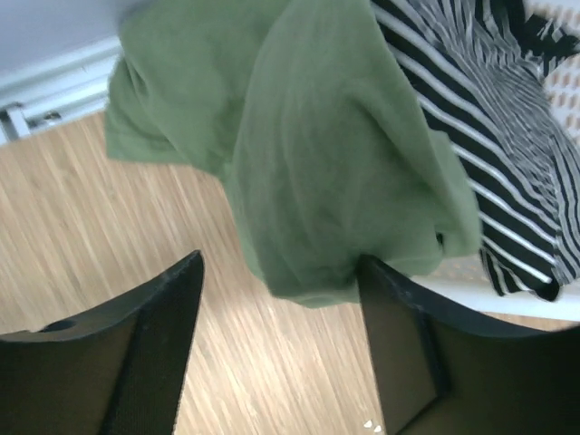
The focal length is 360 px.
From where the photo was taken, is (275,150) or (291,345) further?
(291,345)

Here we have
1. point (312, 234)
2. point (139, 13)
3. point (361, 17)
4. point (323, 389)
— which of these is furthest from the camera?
point (323, 389)

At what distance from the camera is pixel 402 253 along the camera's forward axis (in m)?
0.144

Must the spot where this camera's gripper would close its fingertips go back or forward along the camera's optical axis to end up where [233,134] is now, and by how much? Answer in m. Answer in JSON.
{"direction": "forward", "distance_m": 0.112}

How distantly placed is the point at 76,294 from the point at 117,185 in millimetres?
94

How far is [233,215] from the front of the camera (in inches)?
11.14

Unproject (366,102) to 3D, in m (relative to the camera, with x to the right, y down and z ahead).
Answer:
(0.027, -0.041, 0.125)

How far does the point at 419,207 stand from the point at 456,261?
0.262 ft

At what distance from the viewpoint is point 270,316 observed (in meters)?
0.297

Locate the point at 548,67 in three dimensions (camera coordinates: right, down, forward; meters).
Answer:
(0.198, -0.117, 0.270)

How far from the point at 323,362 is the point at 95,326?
0.850 feet

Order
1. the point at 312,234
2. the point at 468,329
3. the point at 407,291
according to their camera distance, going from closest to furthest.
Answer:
the point at 468,329 → the point at 407,291 → the point at 312,234

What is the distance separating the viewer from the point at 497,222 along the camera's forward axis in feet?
0.536

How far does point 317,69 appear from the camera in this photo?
130mm

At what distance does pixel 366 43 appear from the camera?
123mm

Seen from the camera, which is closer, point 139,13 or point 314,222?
point 314,222

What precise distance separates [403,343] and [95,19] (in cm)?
30.9

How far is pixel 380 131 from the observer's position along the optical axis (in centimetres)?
12.9

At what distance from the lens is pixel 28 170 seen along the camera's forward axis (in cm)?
27.0

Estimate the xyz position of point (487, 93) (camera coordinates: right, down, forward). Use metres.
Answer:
(0.100, -0.064, 0.179)

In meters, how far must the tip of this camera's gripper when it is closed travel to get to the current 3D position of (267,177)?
0.036

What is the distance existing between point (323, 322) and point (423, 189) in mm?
195

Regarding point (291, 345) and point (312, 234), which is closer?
point (312, 234)

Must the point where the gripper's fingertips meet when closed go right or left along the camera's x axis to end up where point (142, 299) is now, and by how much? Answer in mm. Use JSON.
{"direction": "left", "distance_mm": 37}

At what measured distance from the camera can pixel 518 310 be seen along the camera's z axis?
7.69 inches

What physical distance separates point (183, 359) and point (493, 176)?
15.3 centimetres

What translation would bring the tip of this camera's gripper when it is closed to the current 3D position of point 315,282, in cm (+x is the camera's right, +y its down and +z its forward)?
(1.4, 0.8, 0.2)
